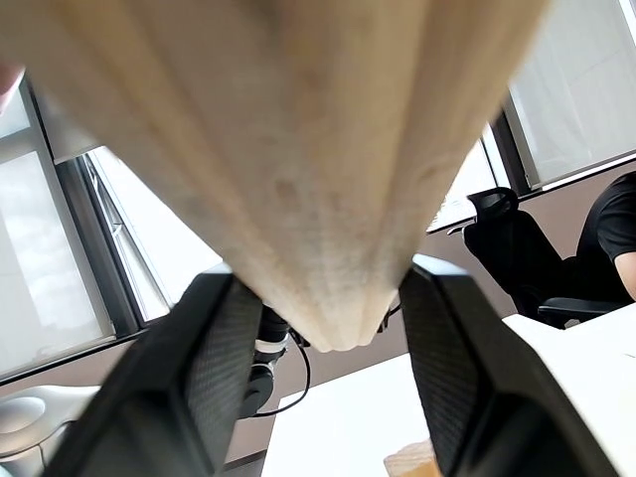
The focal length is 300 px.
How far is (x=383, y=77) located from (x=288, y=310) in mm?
74

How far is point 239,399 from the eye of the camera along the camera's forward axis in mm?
84

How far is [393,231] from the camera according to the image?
6.2cm

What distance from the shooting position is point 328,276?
7.5 cm

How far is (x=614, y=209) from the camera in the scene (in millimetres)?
783

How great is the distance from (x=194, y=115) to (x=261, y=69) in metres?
0.011

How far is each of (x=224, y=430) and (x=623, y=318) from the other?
0.886m

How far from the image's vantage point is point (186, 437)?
6.2cm

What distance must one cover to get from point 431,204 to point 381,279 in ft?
0.100

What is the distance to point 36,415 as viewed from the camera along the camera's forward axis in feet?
0.924

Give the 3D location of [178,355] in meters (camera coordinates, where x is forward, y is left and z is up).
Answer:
(0.058, 0.028, -0.020)

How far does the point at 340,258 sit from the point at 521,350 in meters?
0.039

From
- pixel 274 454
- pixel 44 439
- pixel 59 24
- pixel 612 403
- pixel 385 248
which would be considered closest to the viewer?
pixel 59 24

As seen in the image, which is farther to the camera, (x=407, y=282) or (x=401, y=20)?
(x=407, y=282)

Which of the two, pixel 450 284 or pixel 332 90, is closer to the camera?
pixel 332 90

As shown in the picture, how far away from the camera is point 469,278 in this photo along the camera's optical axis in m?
0.074

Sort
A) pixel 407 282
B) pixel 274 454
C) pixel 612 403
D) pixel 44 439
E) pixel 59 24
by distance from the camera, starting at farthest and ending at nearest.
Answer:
pixel 274 454
pixel 612 403
pixel 44 439
pixel 407 282
pixel 59 24

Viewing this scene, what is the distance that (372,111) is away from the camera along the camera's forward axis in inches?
1.61

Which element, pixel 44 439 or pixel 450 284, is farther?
pixel 44 439

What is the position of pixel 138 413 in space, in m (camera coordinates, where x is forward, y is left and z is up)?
(0.051, 0.031, -0.027)

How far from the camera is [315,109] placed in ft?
0.131

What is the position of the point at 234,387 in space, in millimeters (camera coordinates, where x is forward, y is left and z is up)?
(78, 23, -35)
